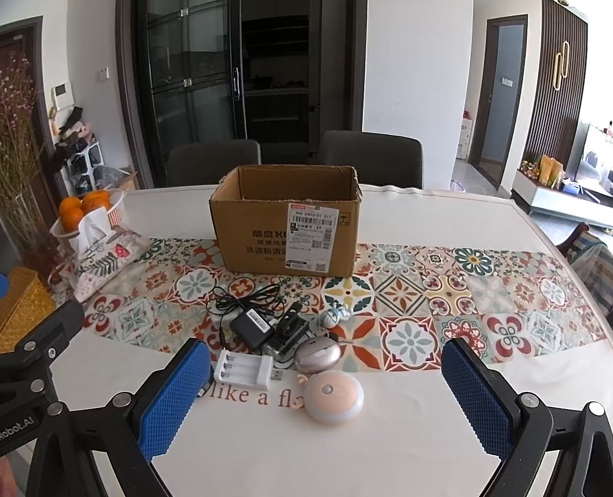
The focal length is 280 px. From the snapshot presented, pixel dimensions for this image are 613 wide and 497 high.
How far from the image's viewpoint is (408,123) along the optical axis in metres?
1.435

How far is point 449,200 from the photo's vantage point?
2.457 feet

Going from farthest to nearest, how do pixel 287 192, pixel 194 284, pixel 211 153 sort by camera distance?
pixel 211 153 > pixel 287 192 > pixel 194 284

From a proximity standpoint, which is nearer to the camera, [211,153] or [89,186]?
[211,153]

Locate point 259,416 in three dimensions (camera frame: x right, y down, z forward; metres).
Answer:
(-0.062, 0.208, 0.302)

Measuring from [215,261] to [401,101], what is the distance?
1383 mm

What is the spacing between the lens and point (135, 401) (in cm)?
6.5

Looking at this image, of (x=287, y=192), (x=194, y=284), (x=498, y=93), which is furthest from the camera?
(x=498, y=93)

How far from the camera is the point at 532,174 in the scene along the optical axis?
6.396 ft

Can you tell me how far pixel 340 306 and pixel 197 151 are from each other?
769 mm

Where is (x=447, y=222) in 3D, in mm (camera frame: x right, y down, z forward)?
(358, -70, 648)

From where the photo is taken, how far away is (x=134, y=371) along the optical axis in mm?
342

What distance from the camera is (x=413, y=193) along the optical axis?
77.8cm

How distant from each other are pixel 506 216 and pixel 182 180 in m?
1.079

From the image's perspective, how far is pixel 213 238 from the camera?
0.615 meters

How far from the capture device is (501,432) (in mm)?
52

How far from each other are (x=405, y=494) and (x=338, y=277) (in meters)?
0.371

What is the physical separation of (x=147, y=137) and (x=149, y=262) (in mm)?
1641

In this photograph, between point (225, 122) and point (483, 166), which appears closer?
point (225, 122)

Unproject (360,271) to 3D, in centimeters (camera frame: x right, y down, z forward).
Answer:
(10.0, 4.3, 51.2)

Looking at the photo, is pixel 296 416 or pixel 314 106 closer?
pixel 296 416

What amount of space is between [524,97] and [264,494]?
10.785 ft

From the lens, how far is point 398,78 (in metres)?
1.283
